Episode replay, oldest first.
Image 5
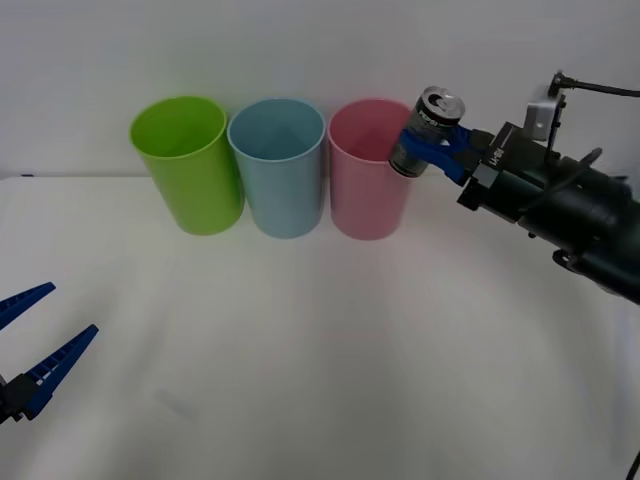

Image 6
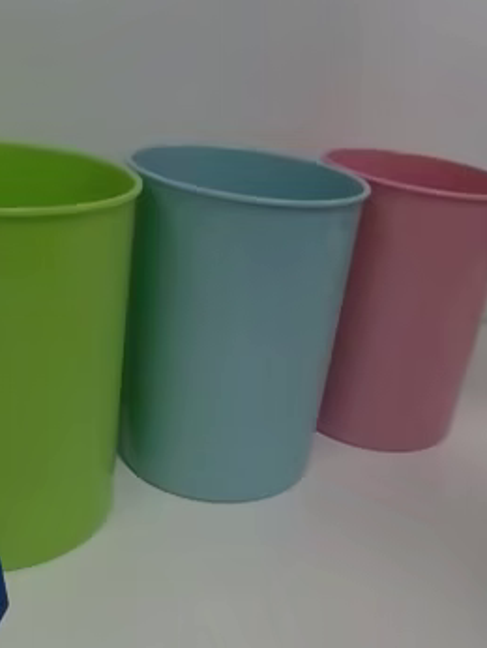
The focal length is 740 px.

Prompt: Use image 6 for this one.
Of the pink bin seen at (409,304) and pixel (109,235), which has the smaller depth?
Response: Pixel (109,235)

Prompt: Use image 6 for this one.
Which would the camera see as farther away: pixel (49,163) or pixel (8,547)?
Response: Pixel (49,163)

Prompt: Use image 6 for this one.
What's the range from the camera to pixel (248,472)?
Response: 51.4cm

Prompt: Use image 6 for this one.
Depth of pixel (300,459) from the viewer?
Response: 54.3cm

